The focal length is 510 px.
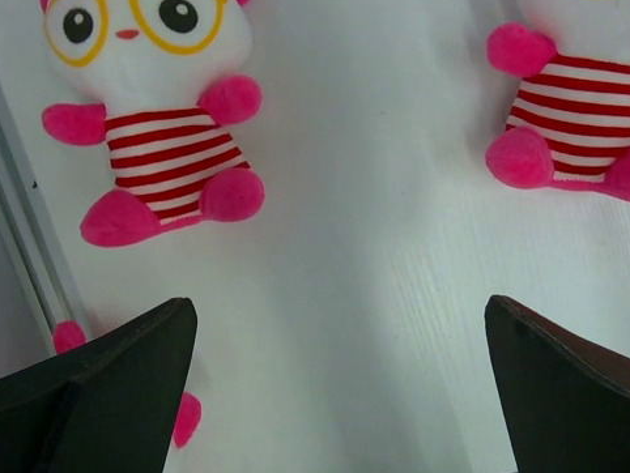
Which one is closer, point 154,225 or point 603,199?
point 154,225

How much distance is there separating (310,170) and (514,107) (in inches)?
5.77

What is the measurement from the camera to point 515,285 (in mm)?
375

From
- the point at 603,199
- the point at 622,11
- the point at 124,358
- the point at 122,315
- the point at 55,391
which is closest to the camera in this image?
the point at 55,391

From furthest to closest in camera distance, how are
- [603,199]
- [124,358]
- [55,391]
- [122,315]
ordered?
[122,315], [603,199], [124,358], [55,391]

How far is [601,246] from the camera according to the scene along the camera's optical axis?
0.364 m

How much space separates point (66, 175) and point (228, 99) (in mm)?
160

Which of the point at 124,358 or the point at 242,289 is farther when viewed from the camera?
the point at 242,289

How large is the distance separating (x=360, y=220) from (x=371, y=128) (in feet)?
0.220

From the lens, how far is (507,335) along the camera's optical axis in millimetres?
127

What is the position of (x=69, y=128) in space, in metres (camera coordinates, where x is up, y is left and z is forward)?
(0.066, 0.150, 0.318)

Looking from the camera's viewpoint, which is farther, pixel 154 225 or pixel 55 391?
pixel 154 225

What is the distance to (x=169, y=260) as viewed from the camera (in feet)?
1.311

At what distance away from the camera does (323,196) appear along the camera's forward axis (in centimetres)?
38.0

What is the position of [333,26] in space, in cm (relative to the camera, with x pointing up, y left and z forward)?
(14.7, -1.3, 36.0)

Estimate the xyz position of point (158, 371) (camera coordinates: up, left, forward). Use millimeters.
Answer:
(-32, 37, 122)

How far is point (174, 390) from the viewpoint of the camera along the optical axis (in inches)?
5.24

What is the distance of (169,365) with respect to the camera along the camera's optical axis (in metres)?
0.129

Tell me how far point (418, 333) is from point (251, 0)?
0.272m

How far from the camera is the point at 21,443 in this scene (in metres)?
0.072

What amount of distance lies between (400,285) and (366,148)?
0.346ft

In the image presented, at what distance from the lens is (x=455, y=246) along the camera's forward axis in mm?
375

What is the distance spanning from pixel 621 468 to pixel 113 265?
1.276 feet
